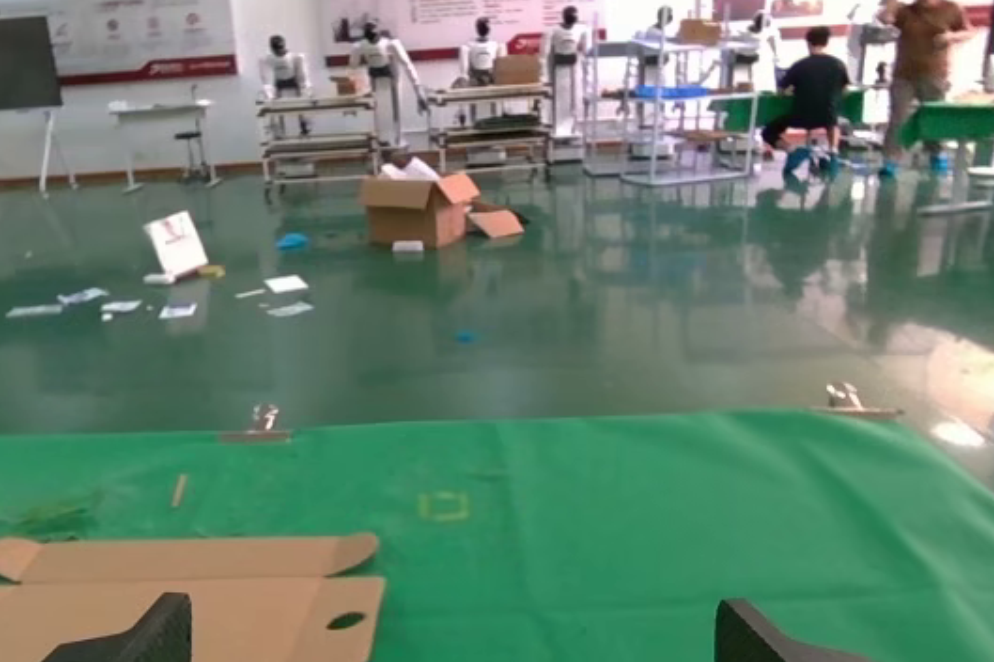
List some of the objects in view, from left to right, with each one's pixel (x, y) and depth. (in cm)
metal rack: [284, 160]; 677.6 cm
humanoid robot: [284, 72]; 665.8 cm
white paper sheet: [286, 284]; 398.7 cm
humanoid robot: [384, 59]; 667.2 cm
open cardboard box: [433, 213]; 428.2 cm
humanoid robot: [478, 59]; 667.2 cm
metal rack: [485, 145]; 679.8 cm
humanoid robot: [564, 47]; 659.3 cm
metal rack: [651, 149]; 649.8 cm
humanoid robot: [760, 64]; 636.9 cm

